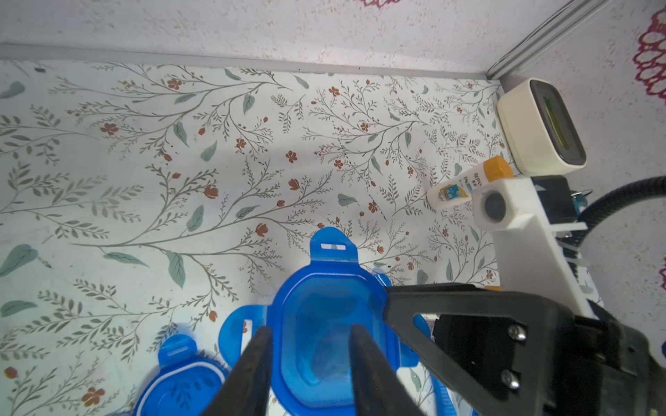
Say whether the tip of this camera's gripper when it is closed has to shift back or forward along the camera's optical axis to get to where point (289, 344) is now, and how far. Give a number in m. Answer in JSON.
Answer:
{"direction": "forward", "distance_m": 0.040}

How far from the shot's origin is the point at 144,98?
0.925 feet

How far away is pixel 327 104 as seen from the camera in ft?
1.223

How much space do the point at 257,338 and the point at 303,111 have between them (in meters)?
0.324

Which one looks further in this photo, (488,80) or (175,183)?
(488,80)

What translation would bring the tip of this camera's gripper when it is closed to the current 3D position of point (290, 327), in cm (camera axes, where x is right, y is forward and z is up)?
(-1.6, 4.3, -1.7)

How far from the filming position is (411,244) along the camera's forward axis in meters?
0.354

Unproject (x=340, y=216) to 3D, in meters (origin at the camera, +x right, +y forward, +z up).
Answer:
(0.032, 0.325, -0.014)

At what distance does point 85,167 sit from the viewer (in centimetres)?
24.3

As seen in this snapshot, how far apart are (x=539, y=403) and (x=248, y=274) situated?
9.48 inches

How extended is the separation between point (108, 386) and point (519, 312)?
0.312m

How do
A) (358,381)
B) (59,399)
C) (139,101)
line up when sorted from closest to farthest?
(358,381) → (59,399) → (139,101)

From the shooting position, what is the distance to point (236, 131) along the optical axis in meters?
0.309

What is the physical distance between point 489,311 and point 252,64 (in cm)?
38.3

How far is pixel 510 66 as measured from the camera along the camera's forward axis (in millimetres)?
584

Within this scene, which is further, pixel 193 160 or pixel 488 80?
pixel 488 80

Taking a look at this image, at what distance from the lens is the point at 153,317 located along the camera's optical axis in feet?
0.748

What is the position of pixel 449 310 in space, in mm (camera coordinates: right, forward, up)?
(68, 120, -51)

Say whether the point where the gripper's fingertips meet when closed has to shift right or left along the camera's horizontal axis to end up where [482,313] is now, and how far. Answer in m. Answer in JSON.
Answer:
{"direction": "right", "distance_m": 0.083}

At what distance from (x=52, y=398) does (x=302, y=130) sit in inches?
13.98

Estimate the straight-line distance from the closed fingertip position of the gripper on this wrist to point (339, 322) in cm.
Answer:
5.7

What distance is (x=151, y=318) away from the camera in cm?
22.7

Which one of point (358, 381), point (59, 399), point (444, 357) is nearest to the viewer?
point (358, 381)

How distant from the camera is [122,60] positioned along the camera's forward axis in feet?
0.944

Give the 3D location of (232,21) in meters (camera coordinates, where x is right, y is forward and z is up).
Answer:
(-0.110, 0.307, 0.228)

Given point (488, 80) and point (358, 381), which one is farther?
point (488, 80)

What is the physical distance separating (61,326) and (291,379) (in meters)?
0.224
